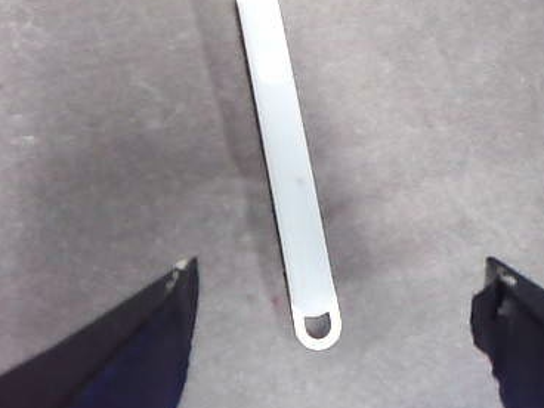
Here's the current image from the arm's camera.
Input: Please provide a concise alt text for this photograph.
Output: A long, pale strip with a rounded, holed end lies on a grey surface between two dark gripper fingers.
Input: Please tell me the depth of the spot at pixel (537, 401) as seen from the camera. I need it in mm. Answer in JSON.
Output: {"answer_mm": 80}
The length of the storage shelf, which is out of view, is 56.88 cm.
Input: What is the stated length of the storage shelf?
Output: The stated length of the storage shelf is 56.88 cm.
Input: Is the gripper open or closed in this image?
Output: It is open
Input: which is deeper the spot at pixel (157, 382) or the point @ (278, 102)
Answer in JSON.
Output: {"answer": "point @ (278, 102)"}
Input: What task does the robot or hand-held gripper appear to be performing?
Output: Possibly approaching an item to grasp it
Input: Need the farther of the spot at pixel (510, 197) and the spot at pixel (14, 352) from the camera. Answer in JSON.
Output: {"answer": "spot at pixel (510, 197)"}
